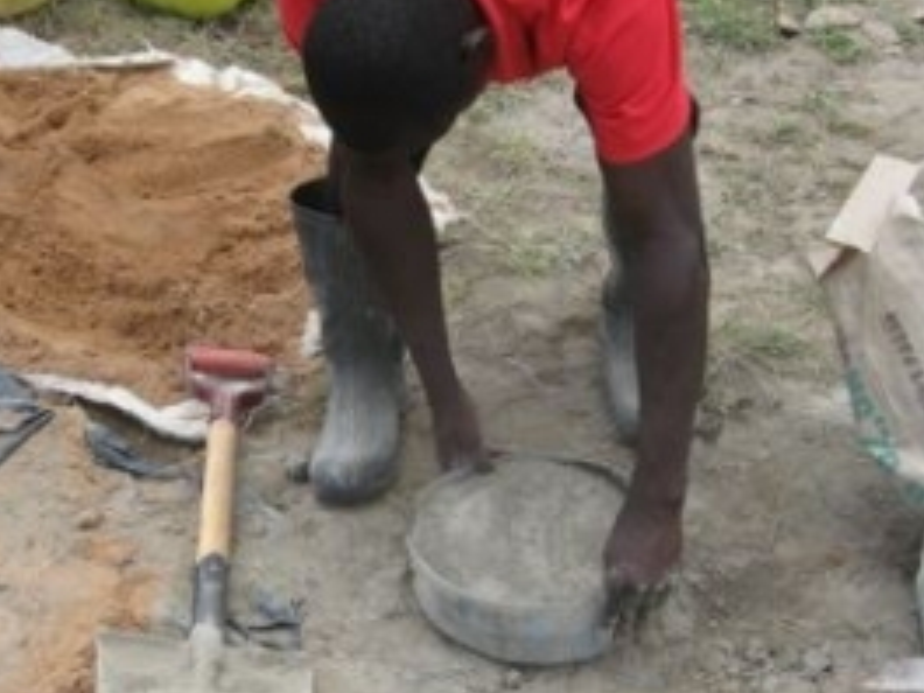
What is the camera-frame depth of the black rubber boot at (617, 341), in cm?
353.9
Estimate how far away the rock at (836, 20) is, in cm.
484.8
